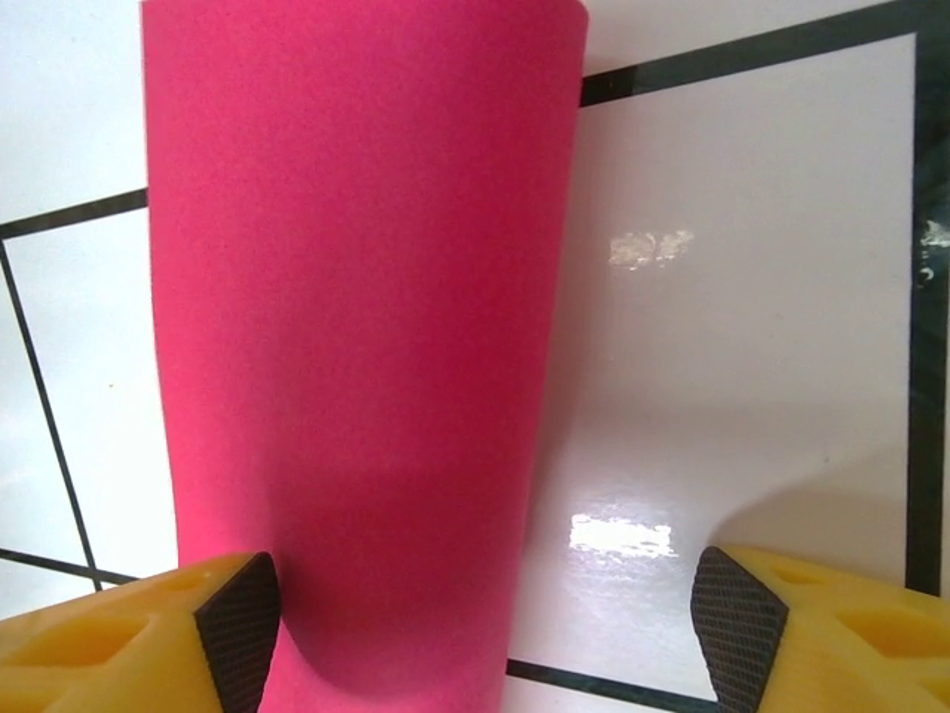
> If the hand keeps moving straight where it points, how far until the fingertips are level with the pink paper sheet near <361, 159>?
Around 0.7 centimeters to go.
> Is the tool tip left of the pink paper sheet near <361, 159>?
No.
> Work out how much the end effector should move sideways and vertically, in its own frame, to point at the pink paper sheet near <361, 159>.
Shift 1.6 centimeters to the left and 6.3 centimeters up.
